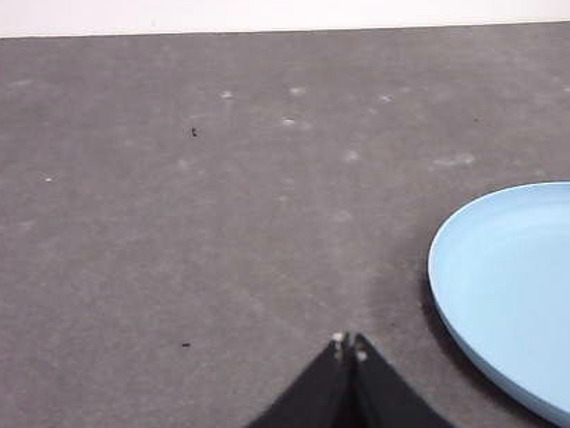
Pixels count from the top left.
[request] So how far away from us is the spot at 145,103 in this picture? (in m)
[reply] I'd say 0.555 metres.
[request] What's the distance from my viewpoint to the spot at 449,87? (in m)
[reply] The spot at 449,87 sits about 0.585 metres away.
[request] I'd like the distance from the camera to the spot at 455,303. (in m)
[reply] About 0.309 metres from the camera.
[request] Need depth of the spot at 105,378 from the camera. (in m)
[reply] It's 0.283 metres away.
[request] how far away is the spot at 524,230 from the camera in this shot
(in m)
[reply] Its depth is about 0.349 metres.
